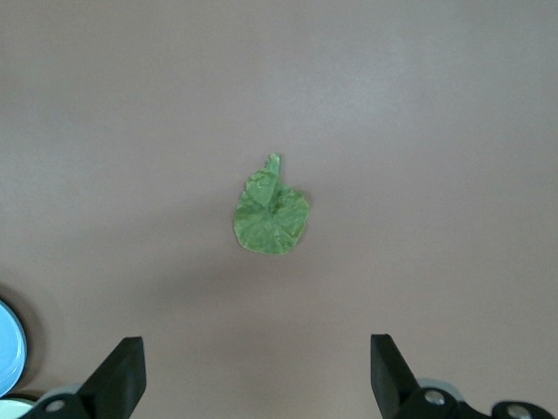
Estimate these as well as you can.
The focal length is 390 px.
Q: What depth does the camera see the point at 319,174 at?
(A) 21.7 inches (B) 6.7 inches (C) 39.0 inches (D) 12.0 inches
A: A
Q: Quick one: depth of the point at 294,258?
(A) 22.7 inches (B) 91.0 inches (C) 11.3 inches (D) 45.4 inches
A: A
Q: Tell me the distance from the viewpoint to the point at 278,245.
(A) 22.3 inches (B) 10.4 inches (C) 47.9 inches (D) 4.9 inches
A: A
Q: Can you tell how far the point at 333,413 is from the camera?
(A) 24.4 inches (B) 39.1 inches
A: A
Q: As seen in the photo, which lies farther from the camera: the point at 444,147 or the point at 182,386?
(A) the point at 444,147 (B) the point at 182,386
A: B
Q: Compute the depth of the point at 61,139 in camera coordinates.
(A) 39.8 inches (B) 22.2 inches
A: B
